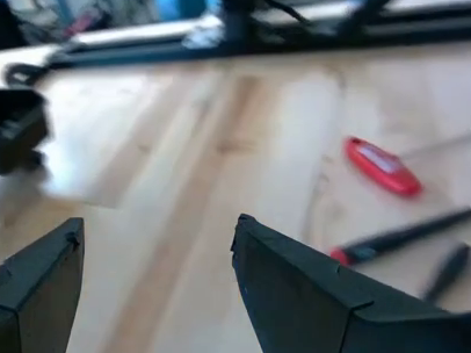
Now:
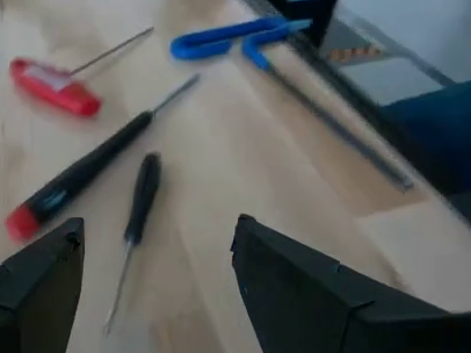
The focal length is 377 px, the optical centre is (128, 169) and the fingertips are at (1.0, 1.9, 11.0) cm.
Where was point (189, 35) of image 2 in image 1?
out of view
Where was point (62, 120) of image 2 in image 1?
[383, 194]
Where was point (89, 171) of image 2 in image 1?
[396, 239]
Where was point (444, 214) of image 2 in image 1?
out of view
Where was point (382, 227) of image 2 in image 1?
out of view
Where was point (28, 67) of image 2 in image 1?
[359, 146]
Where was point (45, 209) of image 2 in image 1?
[357, 256]
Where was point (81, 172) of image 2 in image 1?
[389, 238]
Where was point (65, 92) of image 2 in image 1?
[390, 173]
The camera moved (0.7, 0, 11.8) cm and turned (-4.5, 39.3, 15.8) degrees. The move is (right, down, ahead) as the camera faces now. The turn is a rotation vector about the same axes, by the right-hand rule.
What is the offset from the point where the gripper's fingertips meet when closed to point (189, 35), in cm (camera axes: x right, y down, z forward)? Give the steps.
In image 1: out of view, so can't triangulate
Depth ≈ 29.1 cm
Right of the camera = (x - centre x) × depth / focal length = (189 - 128) × 29.1 / 377 = 4.7 cm
Down from the camera = (y - centre y) × depth / focal length = (35 - 169) × 29.1 / 377 = -10.3 cm
Offset = (right, down, depth) - fingertips = (4.7, -10.3, 29.1) - (1.0, 1.9, 11.0) = (3.7, -12.2, 18.1) cm
If I closed now, would that point be between the fingertips? no
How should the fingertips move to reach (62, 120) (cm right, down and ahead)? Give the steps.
In image 1: (383, 194)
Lens distortion: small, but the parallax is too slight for a reliable depth
Depth ≈ 23.9 cm
Right of the camera = (x - centre x) × depth / focal length = (62 - 128) × 23.9 / 377 = -4.2 cm
Down from the camera = (y - centre y) × depth / focal length = (120 - 169) × 23.9 / 377 = -3.1 cm
Offset = (right, down, depth) - fingertips = (-4.2, -3.1, 23.9) - (1.0, 1.9, 11.0) = (-5.2, -5.0, 12.9) cm
If I closed now, would that point be between the fingertips? no
